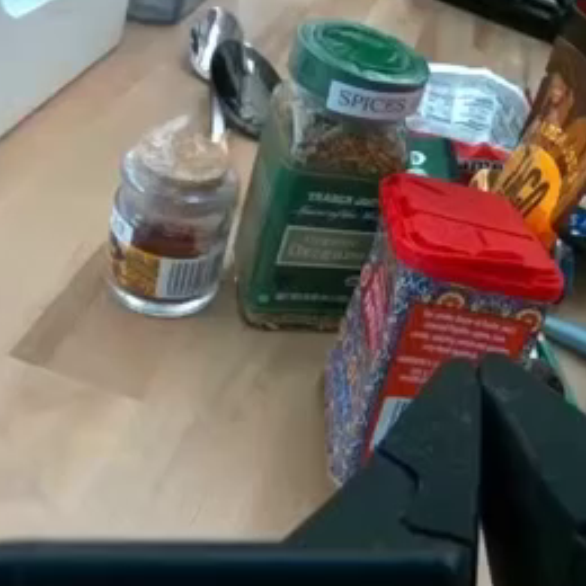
Measured across, the small brown jar at pixel <174, 215> comes to 0.038 m.
In real life, the small brown jar at pixel <174, 215> is about 0.069 m long.
In camera coordinates, the green-lidded spice jar at pixel <332, 172> has a depth of 0.230 m.
Comparing the small brown jar at pixel <174, 215> with the red tin, the nearer to the camera is the red tin.
